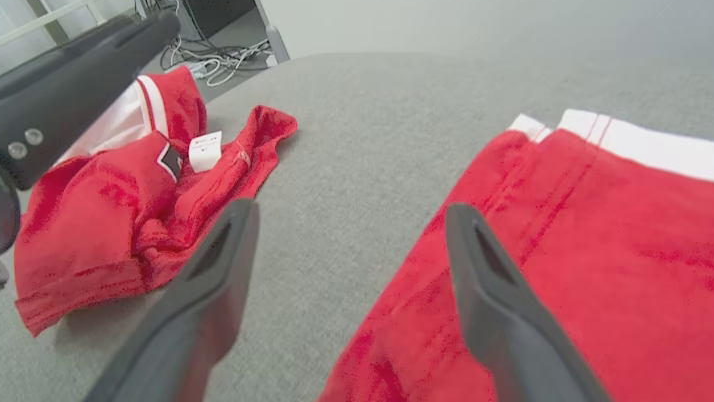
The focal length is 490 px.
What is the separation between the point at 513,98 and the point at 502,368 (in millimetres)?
280

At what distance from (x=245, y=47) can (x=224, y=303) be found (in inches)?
71.79

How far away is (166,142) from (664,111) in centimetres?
31.4

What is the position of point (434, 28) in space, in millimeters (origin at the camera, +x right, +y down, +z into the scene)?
(127, -286, 791)

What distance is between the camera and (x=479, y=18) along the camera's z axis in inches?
28.38

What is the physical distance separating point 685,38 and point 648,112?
0.372 metres

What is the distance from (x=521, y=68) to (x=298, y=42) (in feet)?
2.632

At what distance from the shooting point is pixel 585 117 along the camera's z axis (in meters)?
0.189

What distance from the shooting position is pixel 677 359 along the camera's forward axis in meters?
0.120

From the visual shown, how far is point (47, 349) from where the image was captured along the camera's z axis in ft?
0.883

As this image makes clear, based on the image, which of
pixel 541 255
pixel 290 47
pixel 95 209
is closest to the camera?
pixel 541 255

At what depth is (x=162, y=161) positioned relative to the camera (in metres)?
0.332

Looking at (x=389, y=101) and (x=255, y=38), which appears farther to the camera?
(x=255, y=38)

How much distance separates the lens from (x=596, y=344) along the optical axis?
5.00 inches

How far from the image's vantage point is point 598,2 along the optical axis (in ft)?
1.918

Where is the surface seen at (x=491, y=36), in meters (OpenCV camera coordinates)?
(0.202, -0.250, 0.724)

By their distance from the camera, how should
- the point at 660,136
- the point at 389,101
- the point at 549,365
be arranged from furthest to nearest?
the point at 389,101, the point at 660,136, the point at 549,365

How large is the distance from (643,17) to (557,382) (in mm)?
630

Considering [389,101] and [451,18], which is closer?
[389,101]

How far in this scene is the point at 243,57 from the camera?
166.7cm

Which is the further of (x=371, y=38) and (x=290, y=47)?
(x=290, y=47)

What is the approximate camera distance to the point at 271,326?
0.227 metres

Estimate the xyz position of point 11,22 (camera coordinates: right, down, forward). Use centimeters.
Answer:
(-144.8, -74.8, 196.7)
